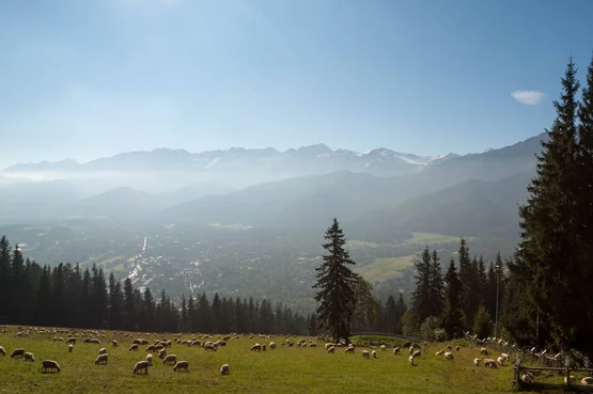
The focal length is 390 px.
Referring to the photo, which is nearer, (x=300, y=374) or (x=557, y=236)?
(x=300, y=374)

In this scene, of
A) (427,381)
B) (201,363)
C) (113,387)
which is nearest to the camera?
(113,387)

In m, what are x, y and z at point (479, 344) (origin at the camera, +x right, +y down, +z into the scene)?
(21.42, 17.26, 45.94)

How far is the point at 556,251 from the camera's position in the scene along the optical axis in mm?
33743

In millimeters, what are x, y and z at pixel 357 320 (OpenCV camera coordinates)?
(12394, 25134, 79965)

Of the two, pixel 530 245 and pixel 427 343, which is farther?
pixel 427 343

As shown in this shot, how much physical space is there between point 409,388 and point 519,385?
6.95 metres

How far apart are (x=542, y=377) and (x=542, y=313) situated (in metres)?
10.9

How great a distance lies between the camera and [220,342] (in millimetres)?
48727

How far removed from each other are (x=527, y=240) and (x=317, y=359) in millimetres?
24590

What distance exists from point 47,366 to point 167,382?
8.28 metres

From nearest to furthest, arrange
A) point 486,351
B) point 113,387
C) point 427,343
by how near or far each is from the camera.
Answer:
point 113,387 → point 486,351 → point 427,343

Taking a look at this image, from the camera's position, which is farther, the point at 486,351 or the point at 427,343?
the point at 427,343

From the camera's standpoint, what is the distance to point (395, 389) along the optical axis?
24.2m

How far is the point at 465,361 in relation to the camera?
119 ft

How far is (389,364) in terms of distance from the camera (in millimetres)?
33697

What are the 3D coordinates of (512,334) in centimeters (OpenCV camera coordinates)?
(2267, 1446, 4109)

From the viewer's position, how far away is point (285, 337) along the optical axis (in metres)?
65.1

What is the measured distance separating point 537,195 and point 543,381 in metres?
21.0

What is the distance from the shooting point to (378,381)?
26.4m

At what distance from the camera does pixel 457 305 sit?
66.1m

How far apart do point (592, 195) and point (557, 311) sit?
10092mm

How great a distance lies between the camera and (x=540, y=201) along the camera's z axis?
36.4 metres
